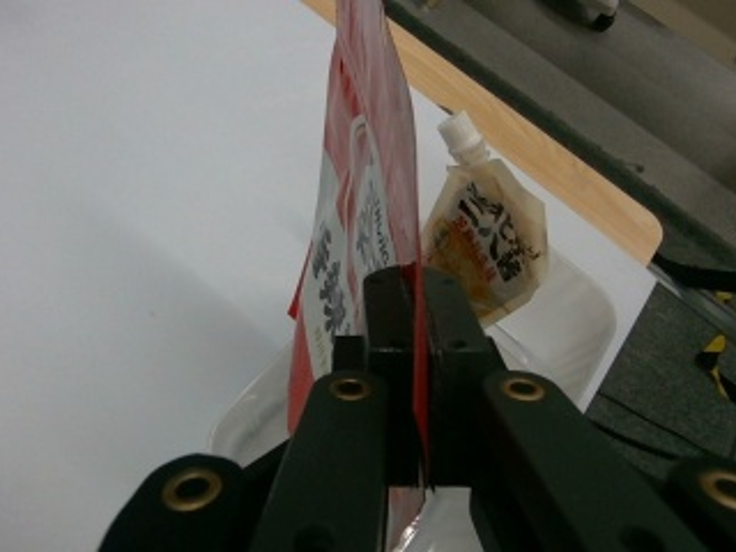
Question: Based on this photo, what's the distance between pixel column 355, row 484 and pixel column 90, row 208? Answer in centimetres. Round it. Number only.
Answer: 38

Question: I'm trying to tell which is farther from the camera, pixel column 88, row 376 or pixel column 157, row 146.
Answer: pixel column 157, row 146

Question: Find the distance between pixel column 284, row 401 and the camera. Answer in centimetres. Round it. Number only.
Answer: 33

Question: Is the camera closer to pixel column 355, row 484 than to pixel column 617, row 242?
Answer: yes

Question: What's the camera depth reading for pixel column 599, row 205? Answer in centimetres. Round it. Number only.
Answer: 50

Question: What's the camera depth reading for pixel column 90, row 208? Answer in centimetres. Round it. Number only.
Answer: 36

